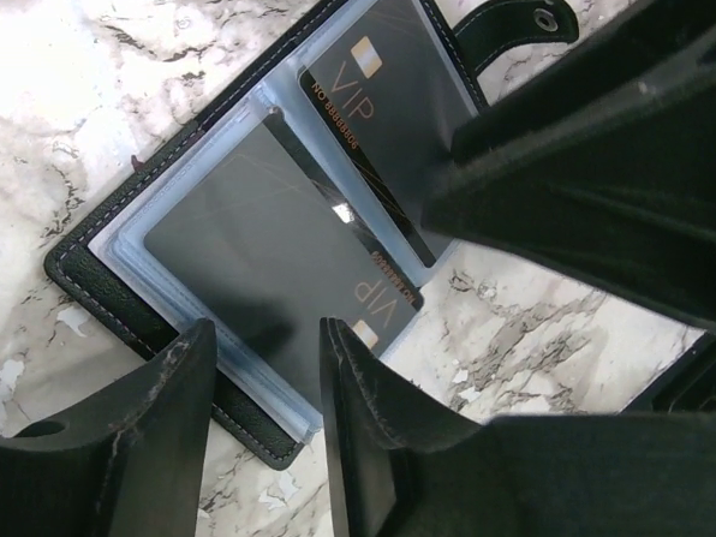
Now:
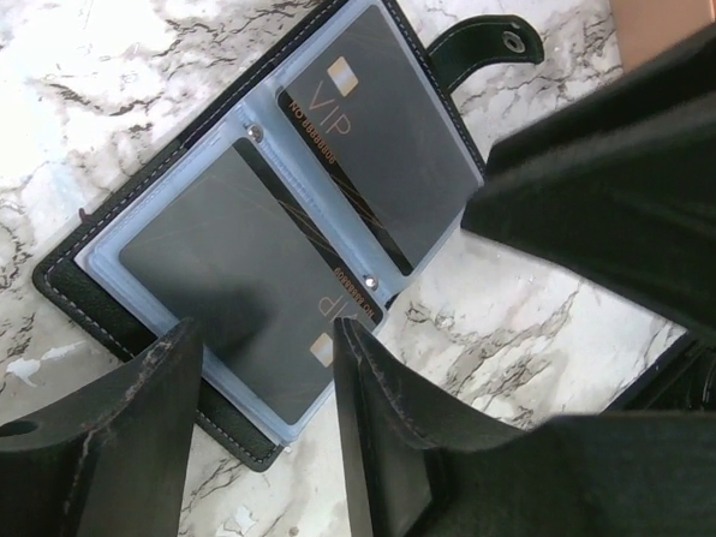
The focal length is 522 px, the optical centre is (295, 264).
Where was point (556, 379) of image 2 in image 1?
[596, 357]
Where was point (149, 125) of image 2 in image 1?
[202, 73]
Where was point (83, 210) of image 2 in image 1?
[135, 158]
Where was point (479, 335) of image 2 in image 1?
[521, 308]
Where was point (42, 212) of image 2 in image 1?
[95, 157]
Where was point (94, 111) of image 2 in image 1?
[148, 55]
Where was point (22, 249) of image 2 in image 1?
[74, 194]
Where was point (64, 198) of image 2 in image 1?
[117, 144]
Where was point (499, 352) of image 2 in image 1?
[539, 327]
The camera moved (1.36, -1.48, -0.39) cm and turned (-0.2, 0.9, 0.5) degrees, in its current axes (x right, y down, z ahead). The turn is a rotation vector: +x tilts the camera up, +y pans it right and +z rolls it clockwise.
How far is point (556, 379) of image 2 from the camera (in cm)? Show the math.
Match in image 1: (596, 357)
Lens distortion: small
Corrected for the turn = (596, 357) rotated by (0.2, -0.9, -0.5) degrees = (586, 352)
Disparity in x = 586 - 556 = 30 px
Pixels from centre = 586 - 295 = 291 px
Depth = (focal length * move right - pixels from centre * move ahead) / disparity = (522 * 1.36 - 291 * (-0.39)) / 30 = (709.92 - (-113.49)) / 30 = 823.41 / 30 = 27.4 cm
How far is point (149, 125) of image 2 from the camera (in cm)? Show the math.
Match in image 1: (202, 73)
Lens distortion: small
Corrected for the turn = (202, 73) rotated by (0.2, -0.9, -0.5) degrees = (192, 71)
Disparity in y = 71 - 125 = -54 px
Pixels from centre = 71 - 264 = -193 px
Depth = (focal length * move down - pixels from centre * move ahead) / disparity = (522 * (-1.48) - (-193) * (-0.39)) / (-54) = (-772.56 - 75.27) / (-54) = -847.83 / (-54) = 15.7 cm
